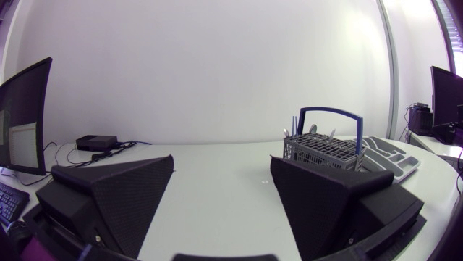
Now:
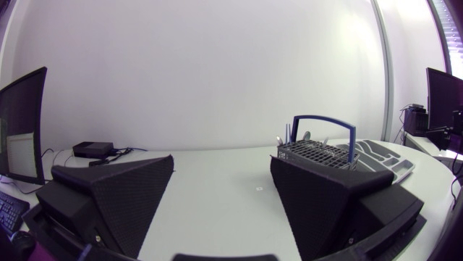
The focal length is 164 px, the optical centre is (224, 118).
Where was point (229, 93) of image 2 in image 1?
[234, 87]
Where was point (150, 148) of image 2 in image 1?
[154, 141]
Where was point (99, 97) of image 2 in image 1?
[103, 91]
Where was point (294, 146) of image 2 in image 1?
[300, 138]
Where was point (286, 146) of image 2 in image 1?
[293, 138]
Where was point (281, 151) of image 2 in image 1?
[287, 144]
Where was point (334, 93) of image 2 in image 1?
[339, 90]
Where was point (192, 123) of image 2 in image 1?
[196, 117]
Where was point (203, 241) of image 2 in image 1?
[206, 234]
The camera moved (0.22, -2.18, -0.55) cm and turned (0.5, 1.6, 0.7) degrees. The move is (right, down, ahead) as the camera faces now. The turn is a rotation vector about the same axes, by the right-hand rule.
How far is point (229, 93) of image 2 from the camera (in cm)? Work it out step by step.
Match in image 1: (234, 87)
Lens distortion: small
Without the rotation = (234, 87) rotated by (-0.5, -1.6, -0.7) degrees = (229, 88)
Parallax in y = 88 - 93 = -5 px, too small to triangulate
Estimated depth ≈ 78.5 cm
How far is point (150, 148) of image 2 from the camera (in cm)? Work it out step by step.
Match in image 1: (154, 141)
Lens distortion: too large to triangulate
Estimated depth ≈ 79.2 cm
